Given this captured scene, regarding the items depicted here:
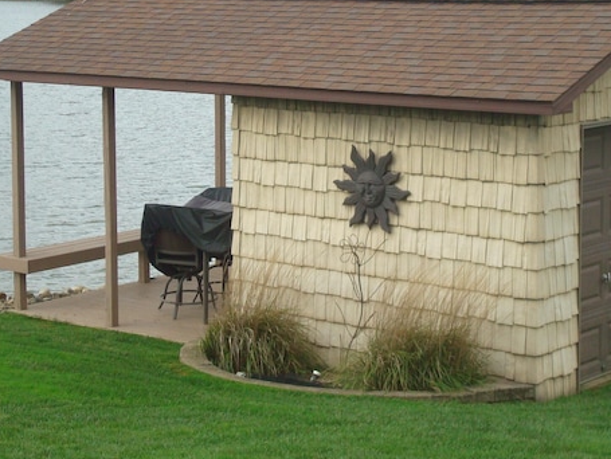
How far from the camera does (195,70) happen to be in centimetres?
1226

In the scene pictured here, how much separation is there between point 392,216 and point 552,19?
82.8 inches

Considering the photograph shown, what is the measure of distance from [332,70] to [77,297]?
4656mm

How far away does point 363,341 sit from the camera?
38.4 feet

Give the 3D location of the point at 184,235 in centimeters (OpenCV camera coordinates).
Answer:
(-116, 6, 1342)

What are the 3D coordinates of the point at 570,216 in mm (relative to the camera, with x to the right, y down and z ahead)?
(2112, -102, 11012)

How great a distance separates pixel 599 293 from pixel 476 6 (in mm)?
2752

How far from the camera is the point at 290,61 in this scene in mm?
12012

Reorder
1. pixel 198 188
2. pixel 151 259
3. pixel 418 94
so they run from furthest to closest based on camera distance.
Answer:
pixel 198 188, pixel 151 259, pixel 418 94

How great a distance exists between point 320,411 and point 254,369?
180 cm

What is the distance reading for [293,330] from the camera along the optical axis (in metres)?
11.8

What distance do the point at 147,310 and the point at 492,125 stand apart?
488 cm

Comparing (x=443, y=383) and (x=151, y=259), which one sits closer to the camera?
(x=443, y=383)

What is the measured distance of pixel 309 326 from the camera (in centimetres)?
1211

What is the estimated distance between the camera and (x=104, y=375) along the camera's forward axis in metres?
10.8

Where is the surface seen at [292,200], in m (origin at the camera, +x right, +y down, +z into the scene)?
(-0.12, -0.25, 12.14)

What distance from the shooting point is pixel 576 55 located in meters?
10.6

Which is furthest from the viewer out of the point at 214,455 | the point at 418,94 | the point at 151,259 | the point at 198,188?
the point at 198,188

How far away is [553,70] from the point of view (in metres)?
10.5

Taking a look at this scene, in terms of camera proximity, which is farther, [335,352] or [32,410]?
[335,352]

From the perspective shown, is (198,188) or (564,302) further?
(198,188)

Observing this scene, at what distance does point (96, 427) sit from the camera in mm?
9051

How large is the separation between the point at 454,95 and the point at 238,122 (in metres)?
2.63
